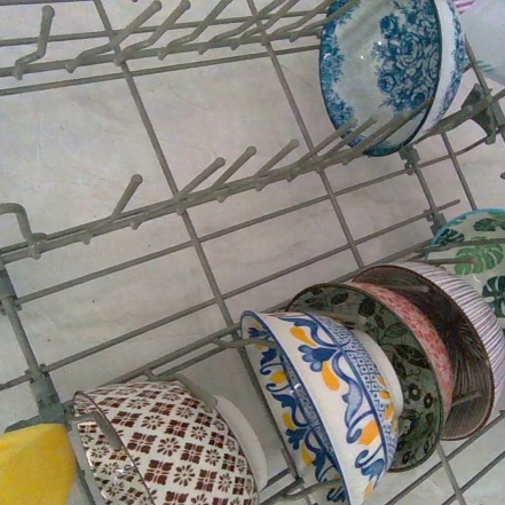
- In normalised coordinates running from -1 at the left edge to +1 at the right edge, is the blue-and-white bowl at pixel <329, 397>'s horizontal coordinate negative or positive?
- positive
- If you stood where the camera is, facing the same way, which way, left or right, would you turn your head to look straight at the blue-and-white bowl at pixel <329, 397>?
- right
